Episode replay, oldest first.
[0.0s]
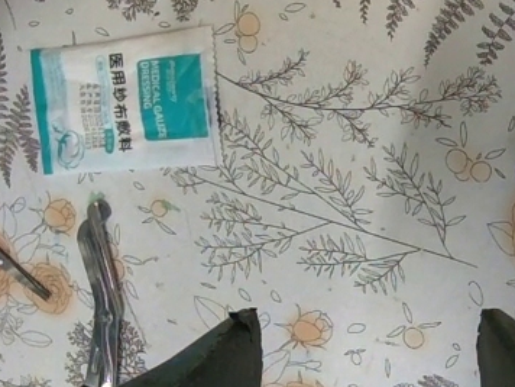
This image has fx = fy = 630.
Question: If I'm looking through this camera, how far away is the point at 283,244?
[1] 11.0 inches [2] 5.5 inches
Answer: 1

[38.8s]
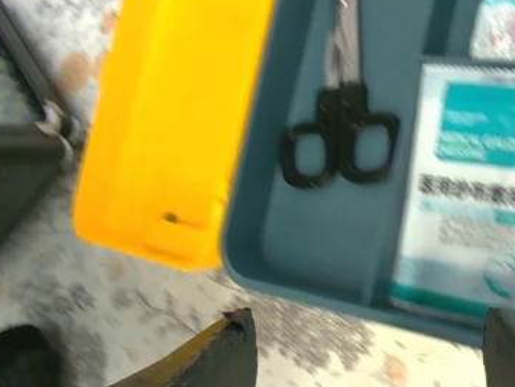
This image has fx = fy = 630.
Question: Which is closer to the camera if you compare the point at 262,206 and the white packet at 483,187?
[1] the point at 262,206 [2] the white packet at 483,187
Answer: 2

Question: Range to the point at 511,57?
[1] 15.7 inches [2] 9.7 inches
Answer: 2

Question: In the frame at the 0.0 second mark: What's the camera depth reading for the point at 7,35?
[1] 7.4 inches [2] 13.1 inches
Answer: 2

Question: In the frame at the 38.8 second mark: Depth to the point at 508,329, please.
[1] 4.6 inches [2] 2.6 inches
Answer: 1

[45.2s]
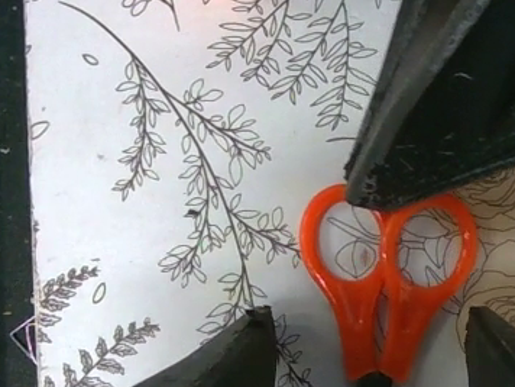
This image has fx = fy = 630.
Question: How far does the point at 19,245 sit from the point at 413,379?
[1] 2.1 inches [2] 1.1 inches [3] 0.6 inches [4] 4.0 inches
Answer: 4

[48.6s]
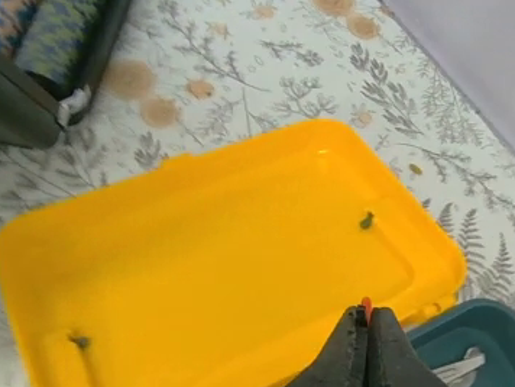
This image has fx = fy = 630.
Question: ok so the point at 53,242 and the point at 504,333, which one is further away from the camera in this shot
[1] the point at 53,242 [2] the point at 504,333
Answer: 1

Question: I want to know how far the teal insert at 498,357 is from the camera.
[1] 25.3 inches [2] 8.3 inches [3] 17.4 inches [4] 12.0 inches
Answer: 4

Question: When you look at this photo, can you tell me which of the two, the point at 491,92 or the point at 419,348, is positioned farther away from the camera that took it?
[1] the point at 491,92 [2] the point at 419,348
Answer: 1

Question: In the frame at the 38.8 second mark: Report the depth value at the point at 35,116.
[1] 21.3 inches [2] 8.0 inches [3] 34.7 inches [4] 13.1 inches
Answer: 1

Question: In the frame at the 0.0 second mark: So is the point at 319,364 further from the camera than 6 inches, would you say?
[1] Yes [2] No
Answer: 1

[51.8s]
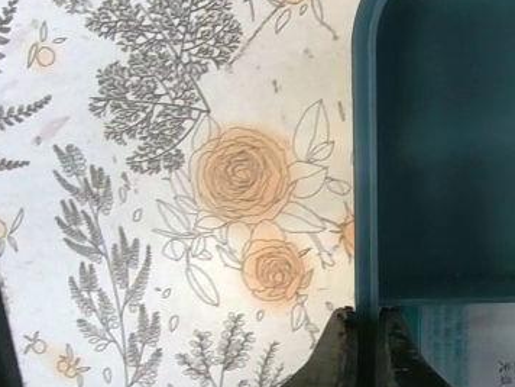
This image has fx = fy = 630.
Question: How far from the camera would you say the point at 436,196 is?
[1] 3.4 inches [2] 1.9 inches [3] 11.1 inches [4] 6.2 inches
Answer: 4

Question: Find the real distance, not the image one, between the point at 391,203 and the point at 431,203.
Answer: 0.4 inches

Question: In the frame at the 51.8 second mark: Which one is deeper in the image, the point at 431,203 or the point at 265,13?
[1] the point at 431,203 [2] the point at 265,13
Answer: 2

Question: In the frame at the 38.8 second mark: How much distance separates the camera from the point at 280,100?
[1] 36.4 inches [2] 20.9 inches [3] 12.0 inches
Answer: 3

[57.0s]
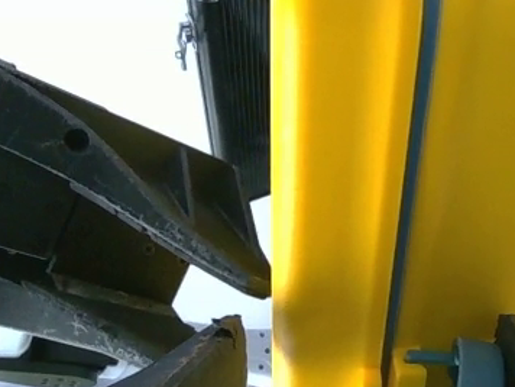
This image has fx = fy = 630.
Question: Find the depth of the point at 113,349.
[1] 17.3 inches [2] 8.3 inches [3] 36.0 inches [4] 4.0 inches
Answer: 2

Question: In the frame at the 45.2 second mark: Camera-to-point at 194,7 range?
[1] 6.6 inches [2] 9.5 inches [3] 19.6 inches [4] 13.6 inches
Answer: 1

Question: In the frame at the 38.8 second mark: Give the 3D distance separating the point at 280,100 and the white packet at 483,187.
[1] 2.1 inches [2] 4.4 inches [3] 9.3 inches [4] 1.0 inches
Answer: 2

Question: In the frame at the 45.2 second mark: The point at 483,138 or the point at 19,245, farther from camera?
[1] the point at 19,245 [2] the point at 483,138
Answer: 1

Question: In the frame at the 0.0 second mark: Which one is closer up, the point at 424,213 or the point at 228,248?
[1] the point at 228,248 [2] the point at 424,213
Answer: 2

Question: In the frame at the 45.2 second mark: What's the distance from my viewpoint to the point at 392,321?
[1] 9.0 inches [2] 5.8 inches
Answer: 2

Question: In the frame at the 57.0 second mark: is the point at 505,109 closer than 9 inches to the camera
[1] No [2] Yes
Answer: 2

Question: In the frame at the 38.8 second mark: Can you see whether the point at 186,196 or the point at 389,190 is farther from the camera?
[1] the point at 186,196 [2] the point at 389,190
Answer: 1

